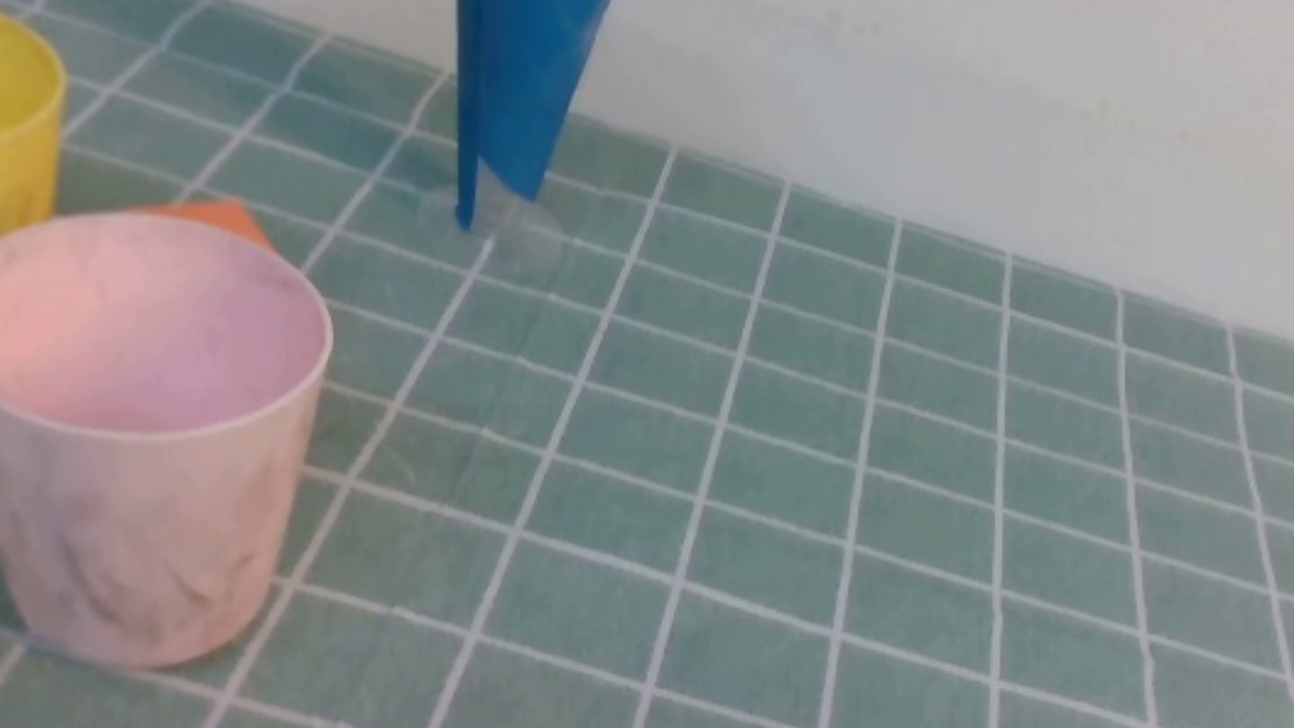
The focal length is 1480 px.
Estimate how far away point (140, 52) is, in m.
0.561
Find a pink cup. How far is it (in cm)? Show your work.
Position in the image: (160, 349)
Endpoints: (160, 219), (160, 665)
Size in the image = 665 - 219 = 446 px
Actual size ≈ 10.8 cm
Distance from the camera = focal length · actual size / size in the image = 1480 · 10.8 / 446 = 35.8 cm
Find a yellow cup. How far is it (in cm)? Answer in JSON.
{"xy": [28, 121], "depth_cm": 37.1}
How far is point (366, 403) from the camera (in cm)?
45.8
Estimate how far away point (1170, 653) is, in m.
0.480
